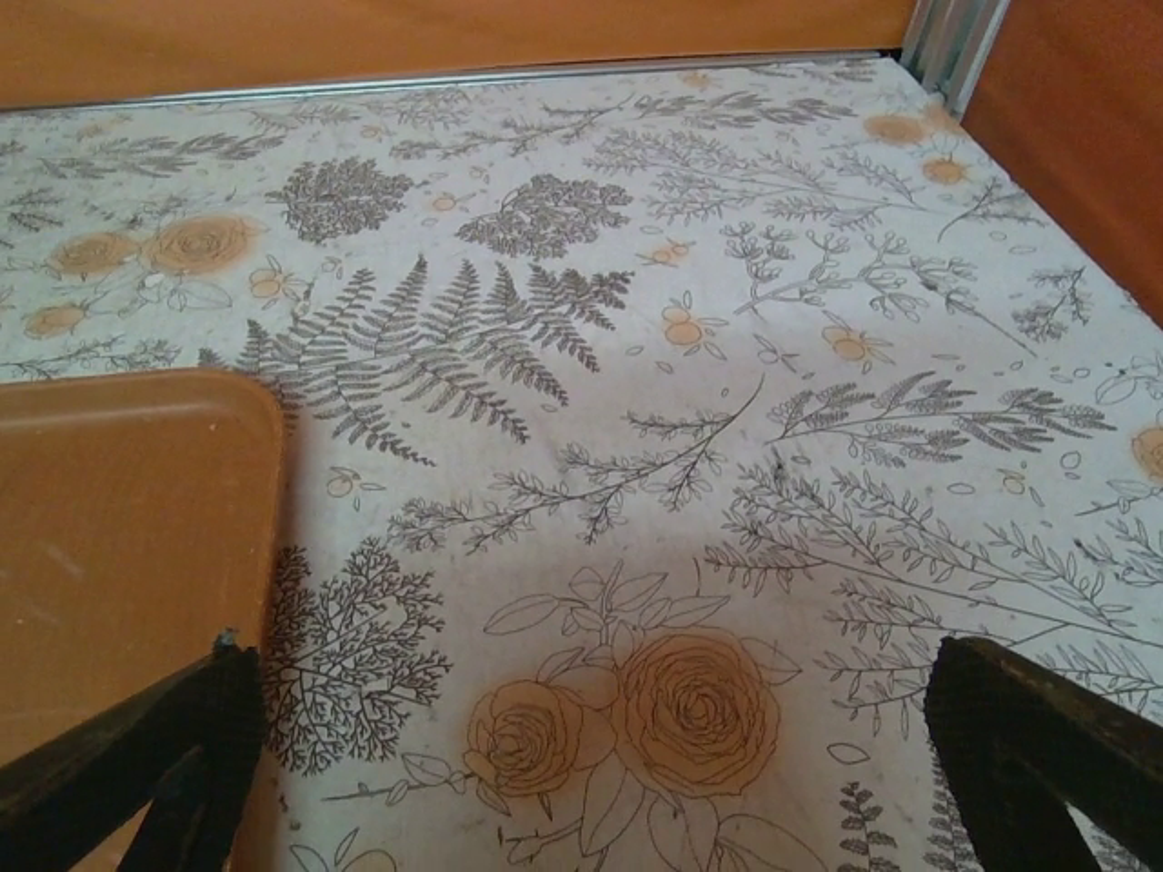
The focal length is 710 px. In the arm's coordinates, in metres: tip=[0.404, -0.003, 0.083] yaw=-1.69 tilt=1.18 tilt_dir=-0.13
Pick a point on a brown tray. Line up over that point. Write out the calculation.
Brown tray: at (139, 480)
Going straight down, the gripper lands at: (594, 817)
Gap right in the image ≈ -0.128 m
Gap up in the image ≈ 0.085 m
Image right, in the arm's axes = (cos(yaw), sin(yaw)) = (cos(-1.69), sin(-1.69)) = (-0.119, -0.993)
Image up, in the arm's axes = (-sin(yaw), cos(yaw)) = (0.993, -0.119)
Move = gap right × image right + gap up × image up = -0.128 × (-0.119, -0.993) + 0.085 × (0.993, -0.119) = (0.100, 0.117) m
Target = tip + move = (0.404, -0.003) + (0.100, 0.117) = (0.504, 0.114) m
Length of the move = √(0.100² + 0.117²) = 0.154 m
Lined up already (within 0.02 m)? 0.154 ≥ 0.02, so no
